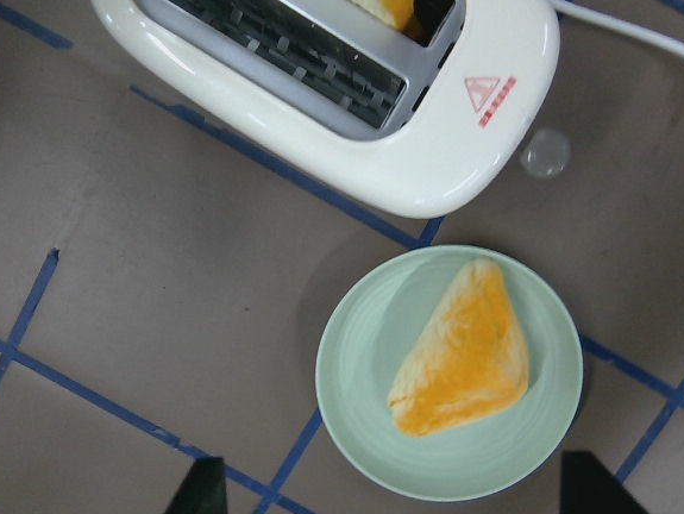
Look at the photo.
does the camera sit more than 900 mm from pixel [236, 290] no
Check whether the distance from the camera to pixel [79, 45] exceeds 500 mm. no
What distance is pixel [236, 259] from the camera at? 428 mm, roughly.
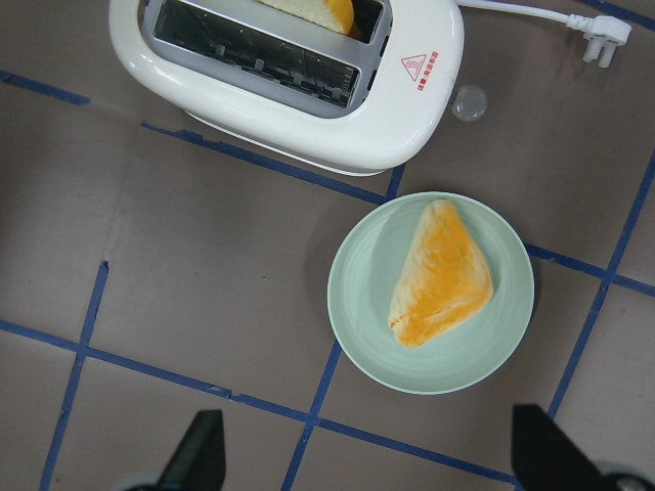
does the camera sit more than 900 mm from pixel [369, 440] no
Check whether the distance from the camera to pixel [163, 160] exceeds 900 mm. no
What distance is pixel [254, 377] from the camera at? 483 mm, roughly.
